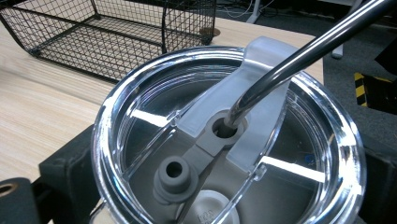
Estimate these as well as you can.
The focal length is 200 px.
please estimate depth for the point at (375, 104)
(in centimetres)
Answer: 121.2 centimetres
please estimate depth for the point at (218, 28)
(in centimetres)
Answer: 49.7 centimetres
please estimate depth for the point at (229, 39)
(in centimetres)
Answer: 46.2 centimetres
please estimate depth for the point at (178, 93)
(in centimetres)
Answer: 10.0 centimetres
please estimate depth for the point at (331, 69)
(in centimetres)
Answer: 143.4 centimetres
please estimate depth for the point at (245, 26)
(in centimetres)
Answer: 50.8 centimetres
